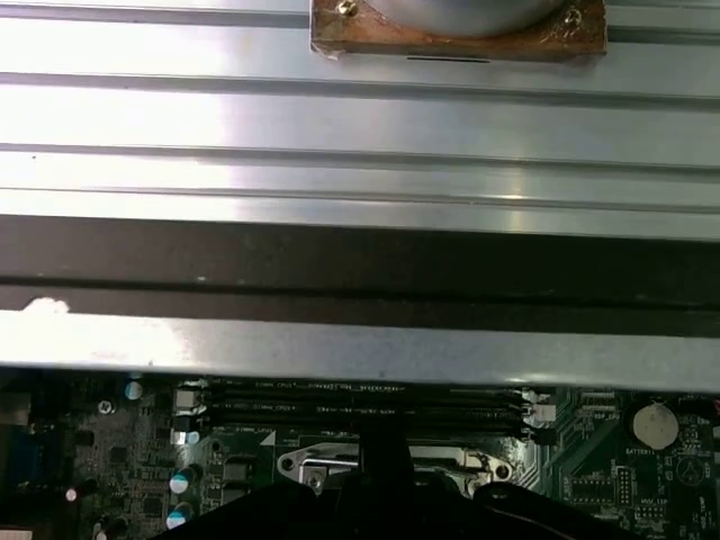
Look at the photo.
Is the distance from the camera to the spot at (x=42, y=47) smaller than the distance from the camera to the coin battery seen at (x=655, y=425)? no
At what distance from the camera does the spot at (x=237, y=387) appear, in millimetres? about 187 millimeters
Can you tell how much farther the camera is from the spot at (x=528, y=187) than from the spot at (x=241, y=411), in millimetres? about 43 millimeters
